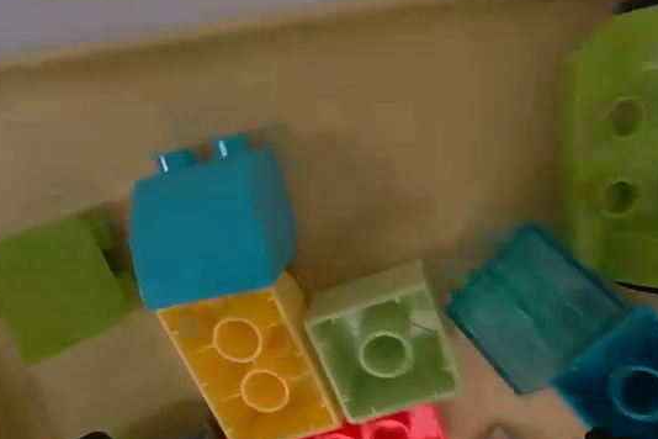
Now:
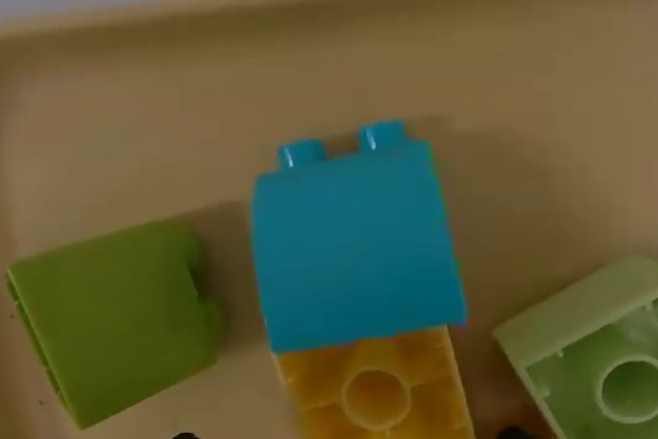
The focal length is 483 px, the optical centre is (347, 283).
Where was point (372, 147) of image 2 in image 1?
[223, 155]
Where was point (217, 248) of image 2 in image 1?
[129, 230]
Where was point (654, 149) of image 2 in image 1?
[451, 143]
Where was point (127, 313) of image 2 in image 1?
[56, 285]
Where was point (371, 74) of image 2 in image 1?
[229, 92]
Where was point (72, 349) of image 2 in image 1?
[15, 313]
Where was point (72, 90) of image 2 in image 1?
[0, 110]
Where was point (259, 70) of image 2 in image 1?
[143, 91]
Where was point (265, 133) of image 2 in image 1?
[154, 140]
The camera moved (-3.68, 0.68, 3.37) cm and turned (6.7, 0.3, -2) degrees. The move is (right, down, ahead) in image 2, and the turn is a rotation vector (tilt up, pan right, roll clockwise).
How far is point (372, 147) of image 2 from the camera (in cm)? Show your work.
Match in image 1: (223, 155)
Lens distortion: small
Without the rotation = (223, 155) rotated by (-6.7, -0.3, 2) degrees = (227, 210)
Disparity in x = 227 − 372 = -145 px
Pixels from centre = 227 − 347 = -120 px
Depth = (focal length × move right − pixels from centre × move ahead) ÷ disparity = (483 × (-3.68) − (-120) × 3.37) ÷ (-145) = (-1777.44 − (-404.4)) ÷ (-145) = -1373.04 ÷ (-145) = 9.5 cm
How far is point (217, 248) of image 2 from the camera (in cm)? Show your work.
Match in image 1: (129, 230)
Lens distortion: small
Without the rotation = (129, 230) rotated by (-6.7, -0.3, 2) degrees = (128, 279)
Disparity in x = 128 − 217 = -89 px
Pixels from centre = 128 − 347 = -219 px
Depth = (focal length × move right − pixels from centre × move ahead) ÷ disparity = (483 × (-3.68) − (-219) × 3.37) ÷ (-89) = (-1777.44 − (-738.03)) ÷ (-89) = -1039.41 ÷ (-89) = 11.7 cm
